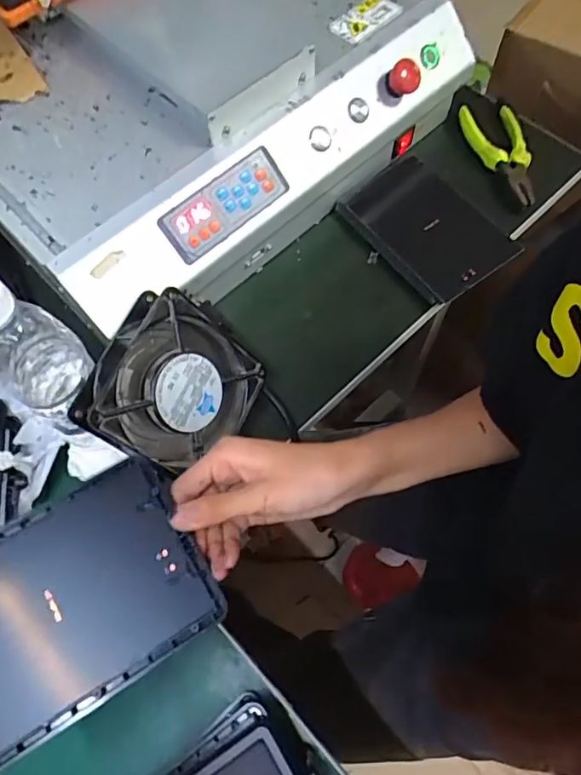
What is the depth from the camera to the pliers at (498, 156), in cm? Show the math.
Edge pixels: (463, 104), (531, 206)
Physical span across the view ~ 12.6 cm
Apparent span = sqrt((531 - 463)**2 + (206 - 104)**2) = 123 px
Focal length ~ 530 px
Distance = focal length * physical span / apparent span = 530 * 12.6 / 123 = 54.3 cm
